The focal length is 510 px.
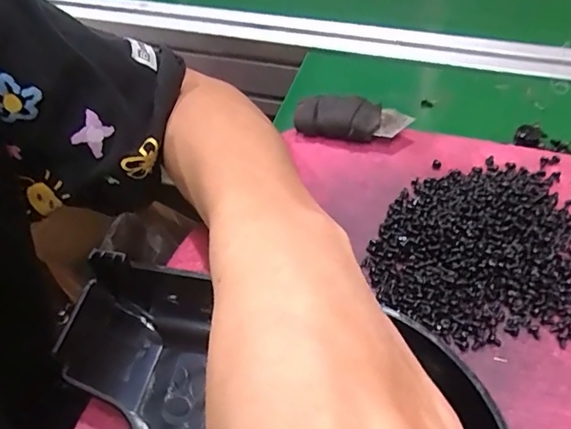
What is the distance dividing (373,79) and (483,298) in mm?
203

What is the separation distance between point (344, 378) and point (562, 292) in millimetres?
170

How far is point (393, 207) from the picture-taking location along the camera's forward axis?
0.291 metres

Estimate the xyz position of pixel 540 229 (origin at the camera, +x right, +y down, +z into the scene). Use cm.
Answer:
(13.5, 0.8, 27.0)

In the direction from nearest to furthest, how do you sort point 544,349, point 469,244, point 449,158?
point 544,349 < point 469,244 < point 449,158

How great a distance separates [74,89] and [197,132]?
0.071 metres

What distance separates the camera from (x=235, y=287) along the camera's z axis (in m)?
0.165

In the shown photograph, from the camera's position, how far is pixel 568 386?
22.7 centimetres

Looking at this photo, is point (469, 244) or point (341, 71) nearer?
point (469, 244)

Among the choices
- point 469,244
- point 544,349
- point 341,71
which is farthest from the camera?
point 341,71

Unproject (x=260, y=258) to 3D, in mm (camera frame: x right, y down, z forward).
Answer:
(-8, 14, 165)

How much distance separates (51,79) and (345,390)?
0.736ft

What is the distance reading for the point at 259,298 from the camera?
6.14 inches

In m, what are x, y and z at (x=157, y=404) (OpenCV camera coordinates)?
(-0.057, 0.085, 0.228)

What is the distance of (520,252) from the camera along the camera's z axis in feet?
0.853

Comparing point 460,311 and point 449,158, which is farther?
point 449,158

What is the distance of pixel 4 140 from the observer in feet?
0.926

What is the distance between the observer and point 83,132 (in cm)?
28.7

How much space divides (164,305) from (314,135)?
15.4 centimetres

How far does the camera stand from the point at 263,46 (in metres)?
0.440

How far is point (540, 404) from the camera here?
8.74 inches

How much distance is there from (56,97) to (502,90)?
0.961ft

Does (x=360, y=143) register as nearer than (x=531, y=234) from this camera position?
No
